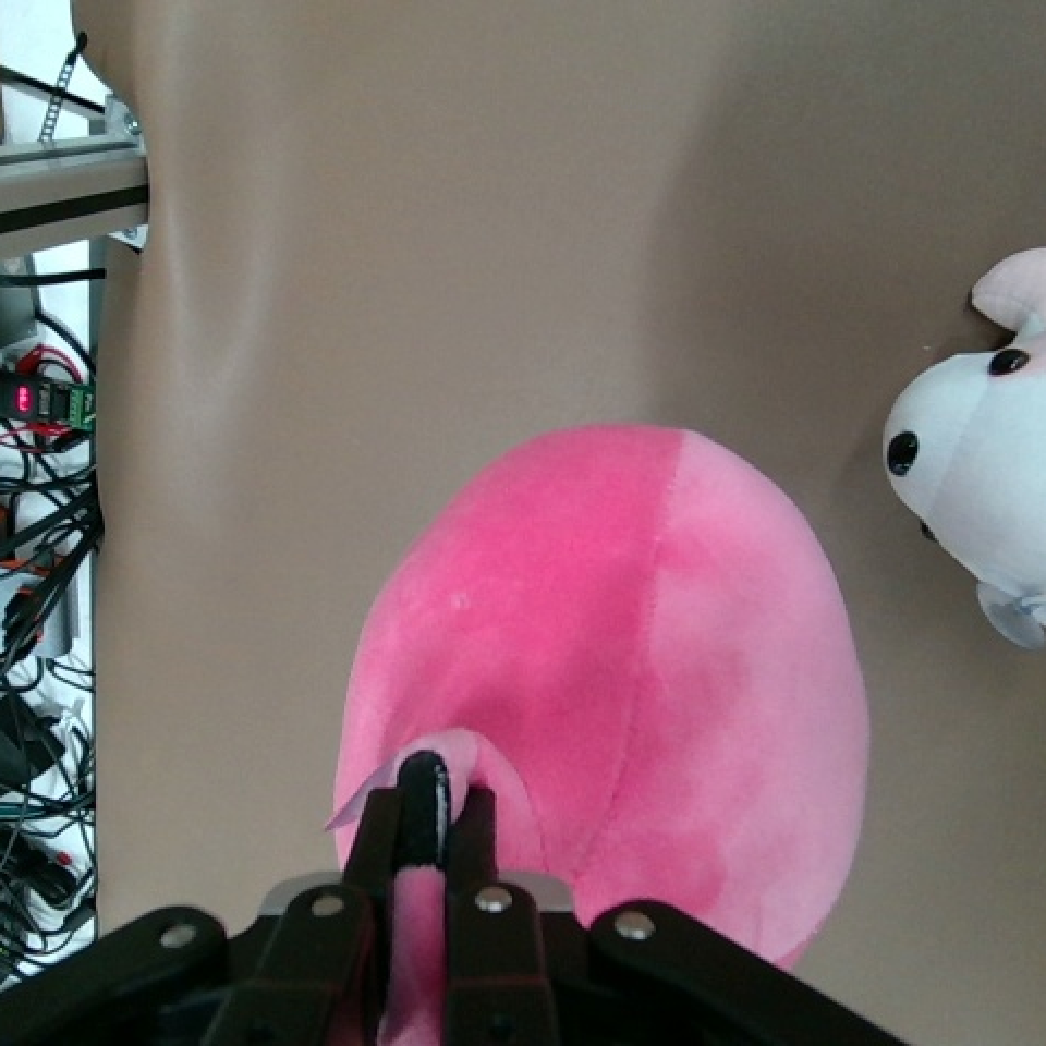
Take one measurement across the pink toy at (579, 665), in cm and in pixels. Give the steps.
Actual span ≈ 11.0 cm
Edges: (370, 621), (867, 726)
Span in pixels = sqrt((867 - 370)^2 + (726 - 621)^2) = 508 px
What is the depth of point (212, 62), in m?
0.441
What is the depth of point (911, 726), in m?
0.473
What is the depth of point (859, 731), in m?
0.182
